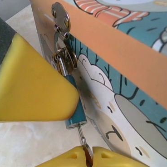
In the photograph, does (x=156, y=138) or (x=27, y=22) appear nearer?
(x=156, y=138)

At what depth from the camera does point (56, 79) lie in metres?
0.076

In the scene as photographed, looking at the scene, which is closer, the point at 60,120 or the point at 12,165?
the point at 60,120

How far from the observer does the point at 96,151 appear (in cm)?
8.2

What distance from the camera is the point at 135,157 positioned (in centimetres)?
7.9

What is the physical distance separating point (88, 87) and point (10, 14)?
1.872 ft

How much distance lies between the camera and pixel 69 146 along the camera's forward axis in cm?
16.0

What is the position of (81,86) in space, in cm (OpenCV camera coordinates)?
(-0.1, 0.2, 10.9)

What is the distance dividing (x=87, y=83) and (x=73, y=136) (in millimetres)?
83

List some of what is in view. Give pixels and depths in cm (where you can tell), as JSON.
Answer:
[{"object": "padlock", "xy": [75, 116], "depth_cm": 8.7}, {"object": "cartoon-printed box", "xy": [158, 60], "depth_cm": 4.7}, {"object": "key", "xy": [81, 137]}, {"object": "hasp", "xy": [61, 14], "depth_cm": 8.9}]

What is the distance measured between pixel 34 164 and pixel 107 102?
116 mm

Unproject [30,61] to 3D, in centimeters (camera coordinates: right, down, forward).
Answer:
(-2.0, -0.8, 6.9)

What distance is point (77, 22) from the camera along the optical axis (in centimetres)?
7.8

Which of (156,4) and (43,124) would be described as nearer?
(156,4)

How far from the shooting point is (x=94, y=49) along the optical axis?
74 millimetres

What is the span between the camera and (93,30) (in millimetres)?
69

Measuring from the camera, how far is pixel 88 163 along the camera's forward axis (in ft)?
0.242

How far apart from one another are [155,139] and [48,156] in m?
0.125
